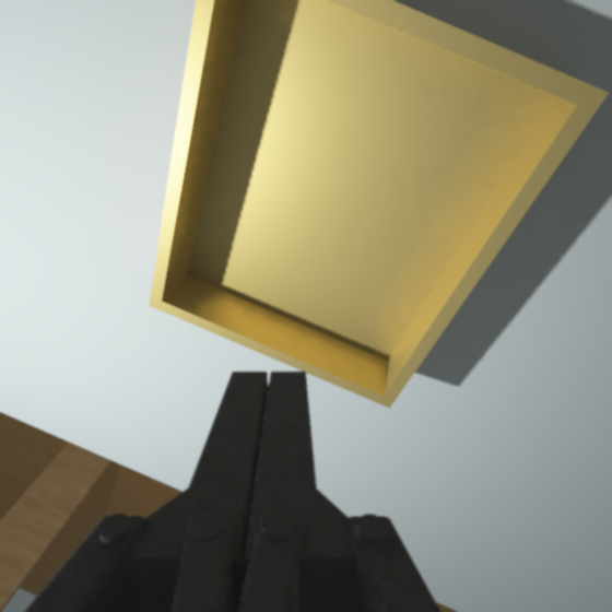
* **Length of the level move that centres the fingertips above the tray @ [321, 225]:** 16 mm
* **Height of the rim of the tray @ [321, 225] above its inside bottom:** 41 mm
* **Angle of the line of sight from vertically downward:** 34 degrees
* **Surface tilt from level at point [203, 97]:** 90 degrees
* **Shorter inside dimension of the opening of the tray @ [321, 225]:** 175 mm
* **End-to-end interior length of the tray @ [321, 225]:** 205 mm
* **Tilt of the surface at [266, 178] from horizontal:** 0 degrees
